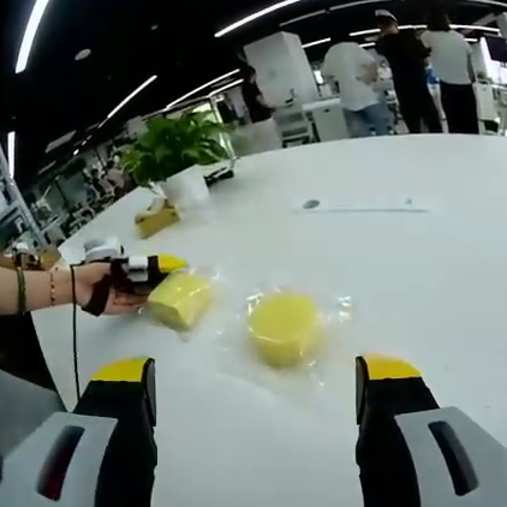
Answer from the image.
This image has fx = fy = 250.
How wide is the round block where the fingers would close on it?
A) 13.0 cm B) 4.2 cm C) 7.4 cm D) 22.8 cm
C) 7.4 cm
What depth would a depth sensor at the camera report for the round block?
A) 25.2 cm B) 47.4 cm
A) 25.2 cm
